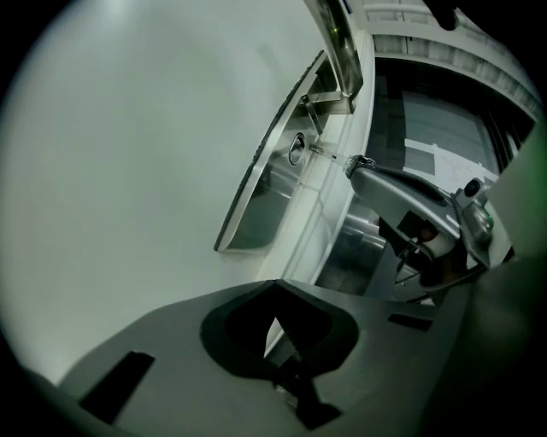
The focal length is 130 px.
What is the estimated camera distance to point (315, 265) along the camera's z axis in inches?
8.29

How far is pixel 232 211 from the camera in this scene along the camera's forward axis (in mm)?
106

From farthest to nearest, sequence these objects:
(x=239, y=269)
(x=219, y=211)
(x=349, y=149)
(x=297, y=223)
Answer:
(x=349, y=149) → (x=297, y=223) → (x=239, y=269) → (x=219, y=211)

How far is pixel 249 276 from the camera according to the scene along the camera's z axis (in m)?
0.16

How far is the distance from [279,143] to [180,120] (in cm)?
7.9

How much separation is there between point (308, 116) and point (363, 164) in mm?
85

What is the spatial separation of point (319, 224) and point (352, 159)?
102 millimetres

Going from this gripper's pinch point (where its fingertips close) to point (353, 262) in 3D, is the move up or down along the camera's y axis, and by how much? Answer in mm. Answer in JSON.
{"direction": "down", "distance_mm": 104}

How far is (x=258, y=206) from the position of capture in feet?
0.39

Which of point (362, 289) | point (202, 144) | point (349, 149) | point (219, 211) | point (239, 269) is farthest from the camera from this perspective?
point (362, 289)

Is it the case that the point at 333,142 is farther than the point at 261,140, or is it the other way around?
the point at 333,142

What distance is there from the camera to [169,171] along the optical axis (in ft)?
0.21

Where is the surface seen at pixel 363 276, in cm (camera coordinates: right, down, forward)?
(34.8, 22.9, 41.8)

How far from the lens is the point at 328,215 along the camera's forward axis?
19.3 centimetres

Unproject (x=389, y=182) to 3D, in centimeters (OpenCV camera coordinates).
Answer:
(8.7, -2.7, 7.7)

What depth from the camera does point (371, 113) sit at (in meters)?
0.23

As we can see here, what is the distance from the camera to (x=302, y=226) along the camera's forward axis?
162mm

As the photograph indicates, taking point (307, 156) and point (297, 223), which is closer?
point (307, 156)

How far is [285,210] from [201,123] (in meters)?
0.12

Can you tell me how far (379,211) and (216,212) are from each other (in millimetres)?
132

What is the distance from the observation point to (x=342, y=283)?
0.41 m

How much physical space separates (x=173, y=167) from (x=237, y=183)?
51 millimetres

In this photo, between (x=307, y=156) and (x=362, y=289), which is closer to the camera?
(x=307, y=156)

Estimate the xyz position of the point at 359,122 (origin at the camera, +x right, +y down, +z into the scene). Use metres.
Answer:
(0.172, -0.194, 0.196)

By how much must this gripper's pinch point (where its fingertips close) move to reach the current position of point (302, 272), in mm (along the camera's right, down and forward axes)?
(38, 33, 83)

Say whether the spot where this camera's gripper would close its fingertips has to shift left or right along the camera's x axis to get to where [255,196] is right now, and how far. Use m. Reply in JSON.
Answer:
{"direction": "left", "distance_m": 0.025}

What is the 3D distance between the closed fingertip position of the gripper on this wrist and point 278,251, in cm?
6.0
